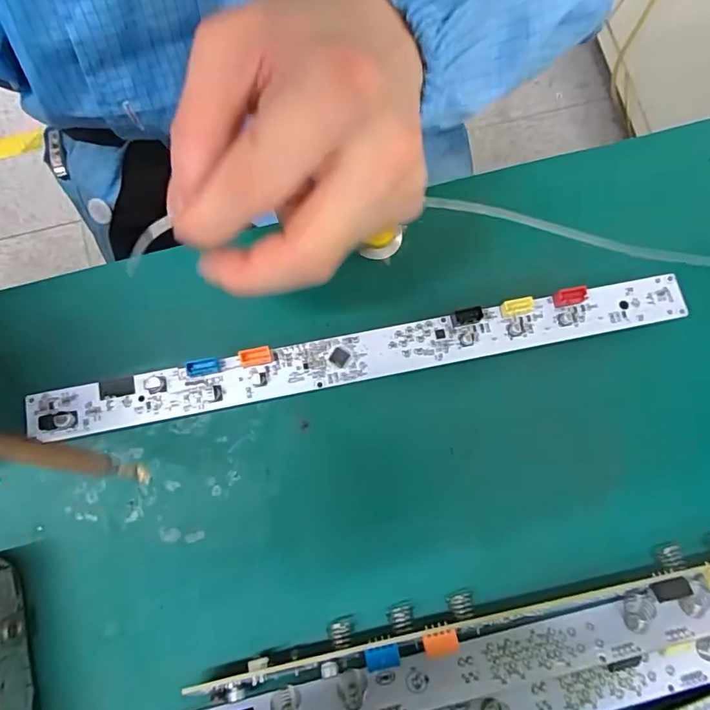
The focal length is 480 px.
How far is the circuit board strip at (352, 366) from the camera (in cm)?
21.5
